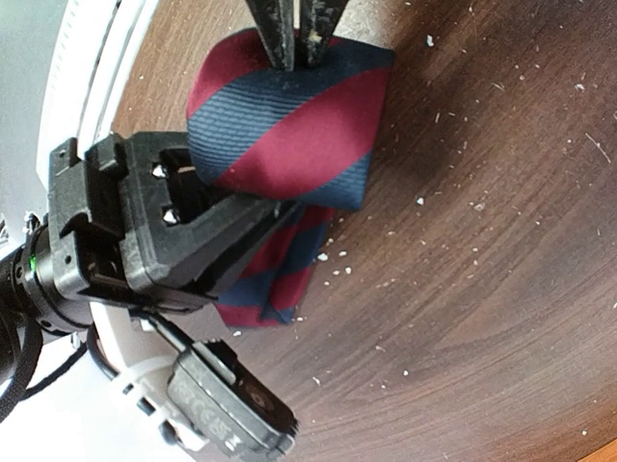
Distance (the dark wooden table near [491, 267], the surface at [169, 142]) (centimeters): 16
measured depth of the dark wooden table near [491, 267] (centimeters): 14
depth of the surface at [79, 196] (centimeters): 9
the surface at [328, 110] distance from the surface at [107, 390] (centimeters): 58
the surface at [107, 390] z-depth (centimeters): 43
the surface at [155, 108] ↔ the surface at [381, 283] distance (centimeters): 18
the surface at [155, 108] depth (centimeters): 19
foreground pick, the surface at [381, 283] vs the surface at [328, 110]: surface at [328, 110]
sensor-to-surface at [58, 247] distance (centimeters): 9
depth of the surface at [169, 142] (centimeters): 12
